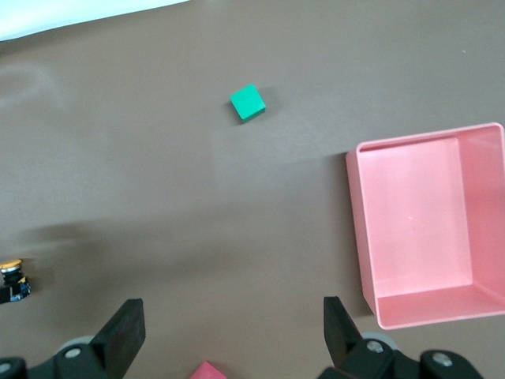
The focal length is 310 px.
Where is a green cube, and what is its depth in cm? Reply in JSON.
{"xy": [247, 103], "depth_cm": 55.1}
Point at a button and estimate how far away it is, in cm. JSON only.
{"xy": [12, 281], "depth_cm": 59.4}
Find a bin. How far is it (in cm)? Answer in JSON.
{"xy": [431, 229], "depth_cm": 60.6}
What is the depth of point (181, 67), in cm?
59.6
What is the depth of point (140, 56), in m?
0.595
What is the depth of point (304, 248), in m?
0.616
